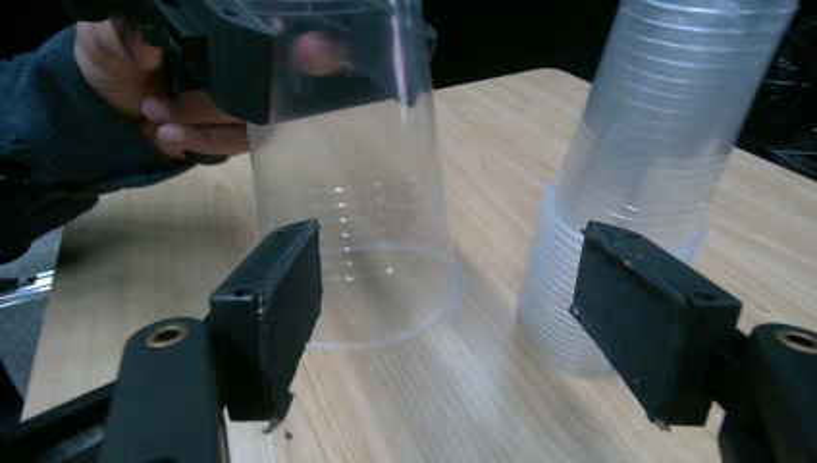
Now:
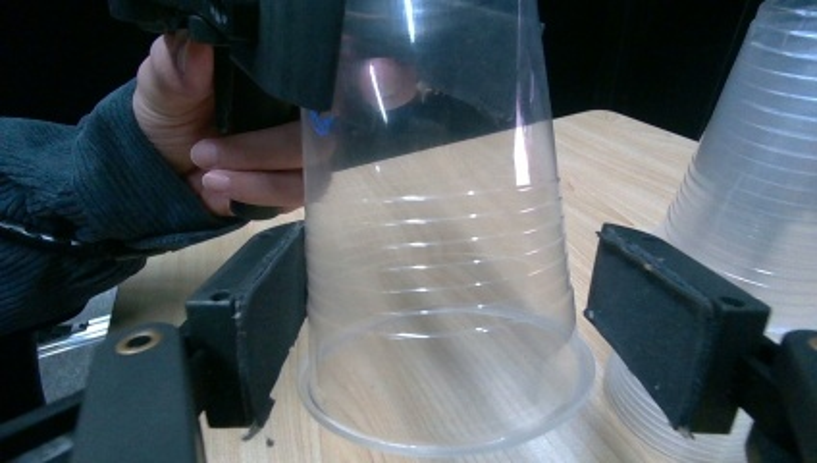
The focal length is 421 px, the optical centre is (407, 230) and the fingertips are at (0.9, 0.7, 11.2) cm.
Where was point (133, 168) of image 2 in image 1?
[83, 115]
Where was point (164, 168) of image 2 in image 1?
[114, 116]
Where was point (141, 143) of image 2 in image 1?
[88, 94]
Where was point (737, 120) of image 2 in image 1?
[611, 77]
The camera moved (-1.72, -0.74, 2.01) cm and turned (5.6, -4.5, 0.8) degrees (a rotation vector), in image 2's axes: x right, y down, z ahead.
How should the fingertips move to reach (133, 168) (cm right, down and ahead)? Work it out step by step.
Match in image 1: (83, 115)
Lens distortion: small
Without the rotation = (83, 115) rotated by (-5.6, 4.5, -0.8) degrees = (137, 167)
Shift in x = 137 - 133 = 4 px, too small to triangulate
Estimated depth ≈ 19.4 cm
Right of the camera ≈ -12.8 cm
Down from the camera ≈ -2.9 cm
From the fingertips = (right, down, depth) - fingertips = (-12.8, -2.9, 19.4) - (0.9, 0.7, 11.2) = (-13.7, -3.6, 8.2) cm
Between the fingers? no
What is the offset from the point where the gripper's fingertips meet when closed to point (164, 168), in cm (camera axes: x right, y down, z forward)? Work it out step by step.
Match in image 1: (114, 116)
Lens distortion: too large to triangulate
Estimated depth ≈ 19.4 cm
Right of the camera = (x - centre x) * depth / focal length = (164 - 407) * 19.4 / 421 = -11.2 cm
Down from the camera = (y - centre y) * depth / focal length = (168 - 230) * 19.4 / 421 = -2.9 cm
From the fingertips = (right, down, depth) - fingertips = (-11.2, -2.9, 19.4) - (0.9, 0.7, 11.2) = (-12.1, -3.6, 8.2) cm
Between the fingers? no
